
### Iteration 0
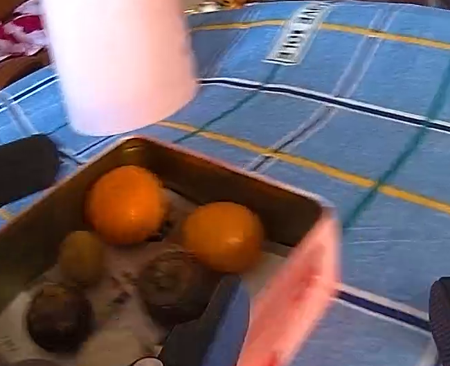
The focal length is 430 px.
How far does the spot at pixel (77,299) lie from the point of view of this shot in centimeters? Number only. 19.8
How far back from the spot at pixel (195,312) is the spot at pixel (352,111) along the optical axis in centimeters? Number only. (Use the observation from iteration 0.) 13.0

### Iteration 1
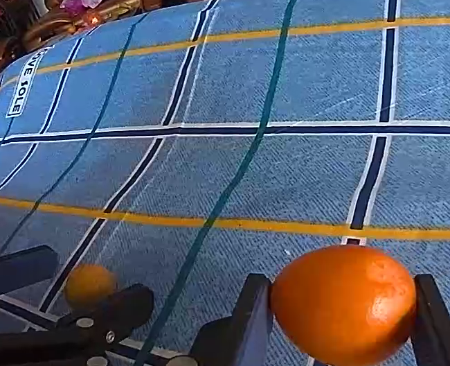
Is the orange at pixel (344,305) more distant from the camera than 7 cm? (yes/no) Yes.
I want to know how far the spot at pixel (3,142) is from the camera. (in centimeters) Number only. 41.8

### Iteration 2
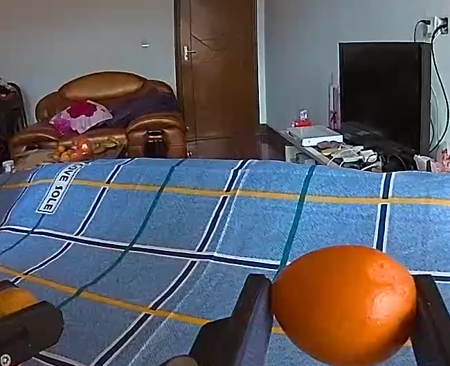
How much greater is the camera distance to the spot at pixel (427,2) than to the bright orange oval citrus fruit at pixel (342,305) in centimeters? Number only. 145.5

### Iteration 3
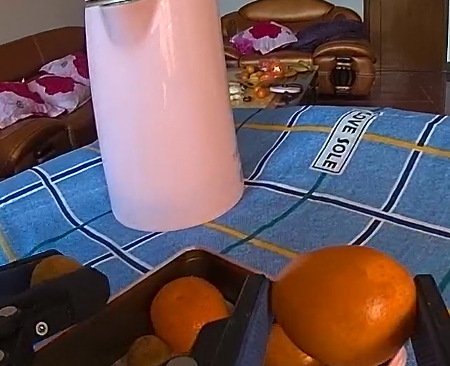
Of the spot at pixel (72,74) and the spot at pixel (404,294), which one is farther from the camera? spot at pixel (72,74)
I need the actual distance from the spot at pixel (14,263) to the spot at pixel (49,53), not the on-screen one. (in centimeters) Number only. 315.5
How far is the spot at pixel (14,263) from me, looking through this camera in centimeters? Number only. 16.7
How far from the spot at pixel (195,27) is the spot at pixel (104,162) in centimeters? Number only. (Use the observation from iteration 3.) 15.3

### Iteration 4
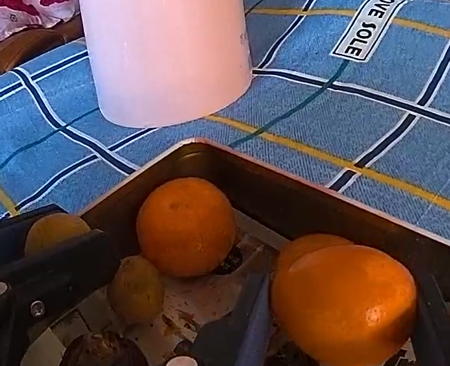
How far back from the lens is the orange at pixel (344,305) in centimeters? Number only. 9.6
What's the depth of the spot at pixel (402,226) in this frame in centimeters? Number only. 14.3
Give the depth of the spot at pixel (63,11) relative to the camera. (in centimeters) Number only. 222.9
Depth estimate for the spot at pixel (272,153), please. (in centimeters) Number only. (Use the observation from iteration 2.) 391.7
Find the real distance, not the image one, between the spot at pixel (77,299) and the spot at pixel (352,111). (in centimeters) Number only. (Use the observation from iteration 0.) 23.7
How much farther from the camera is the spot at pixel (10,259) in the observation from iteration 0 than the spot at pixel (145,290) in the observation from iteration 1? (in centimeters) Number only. 3.0
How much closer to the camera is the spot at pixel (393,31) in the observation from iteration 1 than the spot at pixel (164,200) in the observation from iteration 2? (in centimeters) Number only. 19.5
